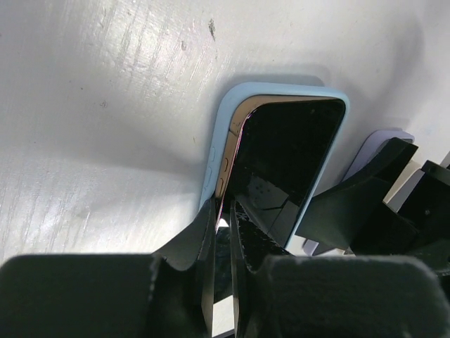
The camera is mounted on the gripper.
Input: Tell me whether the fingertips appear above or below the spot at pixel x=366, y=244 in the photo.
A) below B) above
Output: B
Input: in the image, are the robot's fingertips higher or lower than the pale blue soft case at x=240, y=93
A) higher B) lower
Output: B
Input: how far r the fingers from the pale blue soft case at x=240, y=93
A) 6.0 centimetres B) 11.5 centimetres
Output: A
